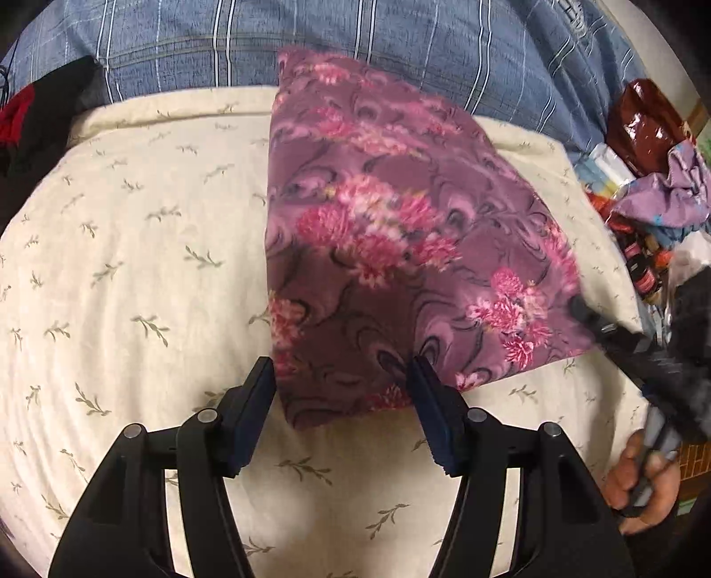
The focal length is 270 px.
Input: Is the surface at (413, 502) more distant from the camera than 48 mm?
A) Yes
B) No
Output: A
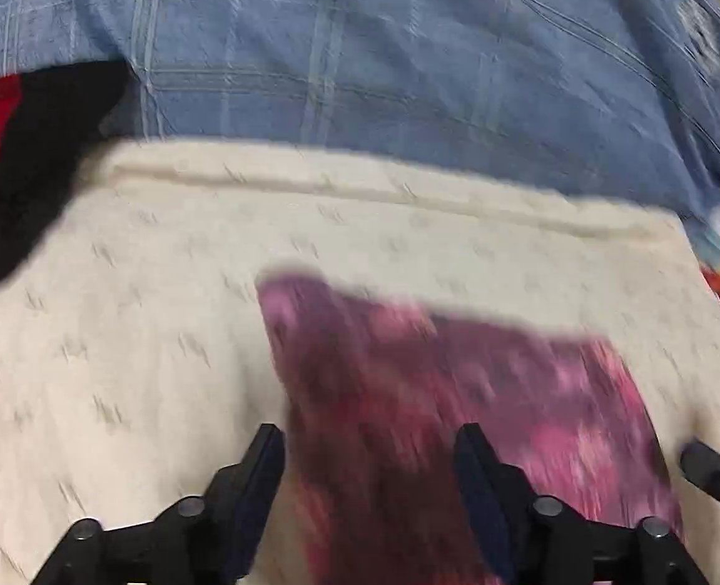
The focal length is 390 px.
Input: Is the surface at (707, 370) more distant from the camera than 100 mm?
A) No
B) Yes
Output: B
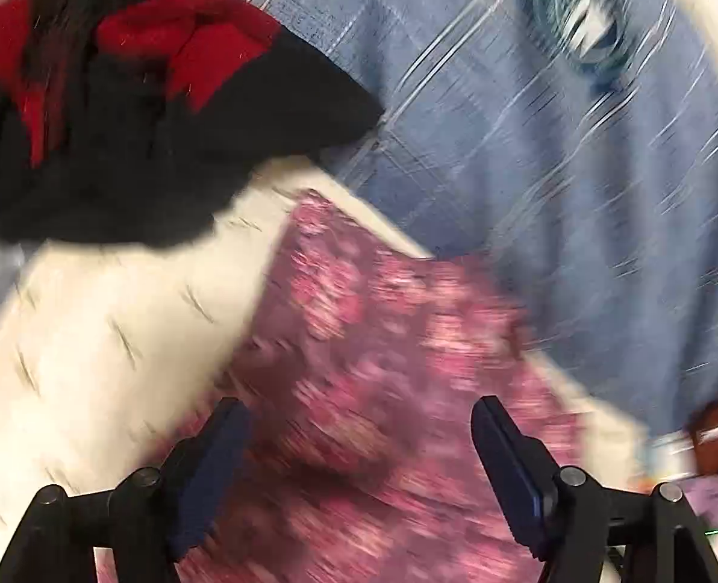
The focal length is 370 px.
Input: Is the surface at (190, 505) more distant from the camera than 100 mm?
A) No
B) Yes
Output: A
